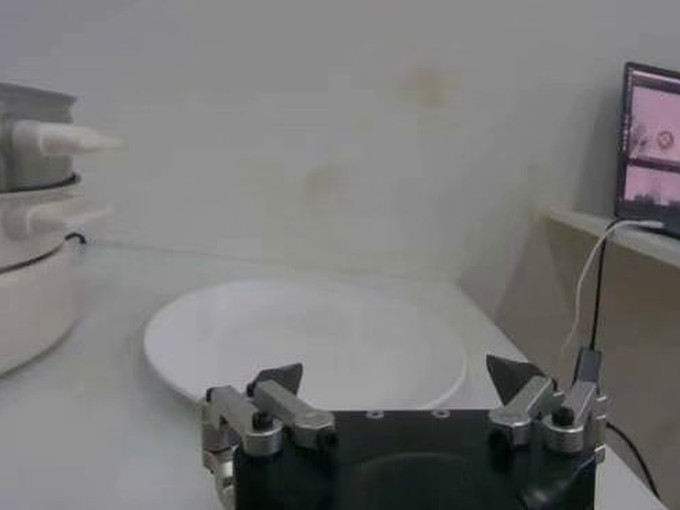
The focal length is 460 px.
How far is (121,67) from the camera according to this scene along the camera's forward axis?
0.71 m

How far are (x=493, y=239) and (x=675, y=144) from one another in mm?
336

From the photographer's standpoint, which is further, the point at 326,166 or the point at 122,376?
the point at 326,166

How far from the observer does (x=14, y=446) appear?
0.31 metres

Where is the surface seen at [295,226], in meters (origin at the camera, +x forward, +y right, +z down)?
(0.777, -0.073, -0.047)

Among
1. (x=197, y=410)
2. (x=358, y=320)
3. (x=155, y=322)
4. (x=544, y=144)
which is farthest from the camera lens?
(x=544, y=144)

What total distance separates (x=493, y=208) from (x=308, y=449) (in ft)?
2.38

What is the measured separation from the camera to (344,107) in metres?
0.74

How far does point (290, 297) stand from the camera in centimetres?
58.6

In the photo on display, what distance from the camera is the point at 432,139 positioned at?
76.6 cm

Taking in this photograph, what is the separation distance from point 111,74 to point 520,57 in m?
0.65

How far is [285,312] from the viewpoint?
55.8 cm

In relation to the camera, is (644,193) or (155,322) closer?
(155,322)

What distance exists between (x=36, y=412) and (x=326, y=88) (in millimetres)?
580

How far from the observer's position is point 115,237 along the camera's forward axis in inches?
29.83

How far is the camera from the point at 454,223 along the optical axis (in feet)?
2.62

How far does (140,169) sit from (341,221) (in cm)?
32.6

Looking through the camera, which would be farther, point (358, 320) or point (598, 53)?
point (598, 53)

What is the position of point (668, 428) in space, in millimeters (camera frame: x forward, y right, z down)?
(870, 672, 356)

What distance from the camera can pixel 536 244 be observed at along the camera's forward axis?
2.688ft

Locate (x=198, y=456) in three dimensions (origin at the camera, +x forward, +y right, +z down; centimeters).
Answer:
(31.9, -9.7, 13.9)

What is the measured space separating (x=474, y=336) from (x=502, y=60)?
473 mm

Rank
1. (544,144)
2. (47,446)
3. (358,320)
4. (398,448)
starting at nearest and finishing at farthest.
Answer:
(398,448) → (47,446) → (358,320) → (544,144)
